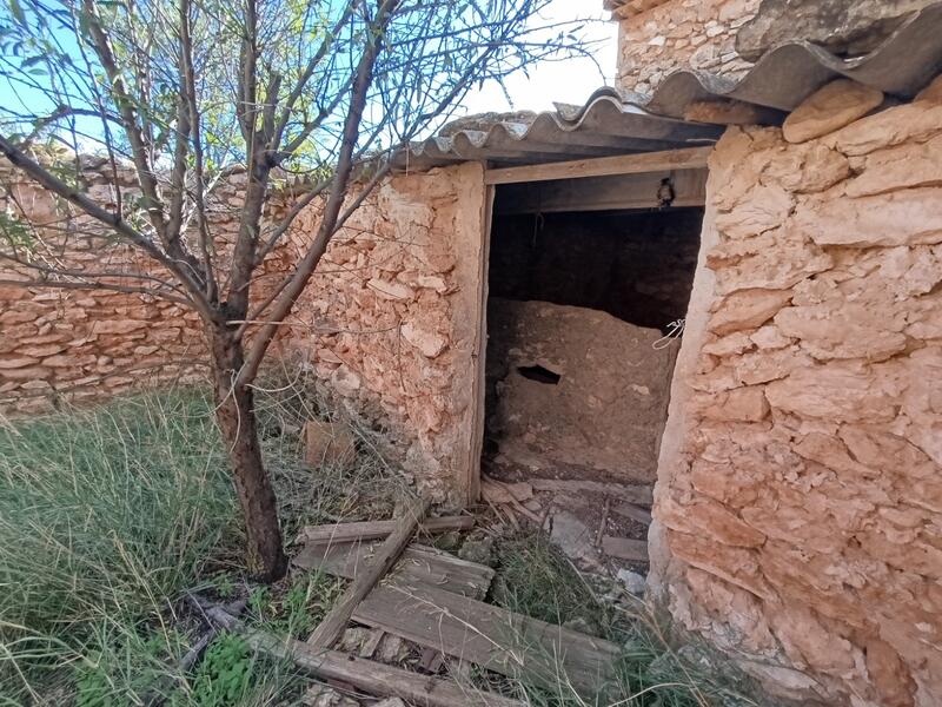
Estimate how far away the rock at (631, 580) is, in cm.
259.8
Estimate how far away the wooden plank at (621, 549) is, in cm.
290.4
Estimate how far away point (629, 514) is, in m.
3.260
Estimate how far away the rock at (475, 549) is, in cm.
287.3
